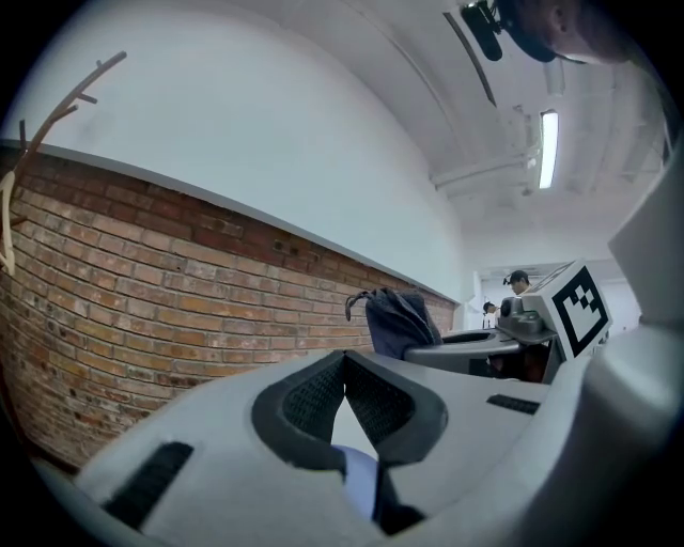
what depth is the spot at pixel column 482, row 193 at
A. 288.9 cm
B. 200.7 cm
B
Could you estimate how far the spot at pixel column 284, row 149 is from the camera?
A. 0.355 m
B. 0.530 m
B
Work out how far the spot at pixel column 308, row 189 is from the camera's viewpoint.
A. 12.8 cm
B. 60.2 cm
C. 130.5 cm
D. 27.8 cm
B
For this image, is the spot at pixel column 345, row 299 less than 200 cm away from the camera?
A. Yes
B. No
A
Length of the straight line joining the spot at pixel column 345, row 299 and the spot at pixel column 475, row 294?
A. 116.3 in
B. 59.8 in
A
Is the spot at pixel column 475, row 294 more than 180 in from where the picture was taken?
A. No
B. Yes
A
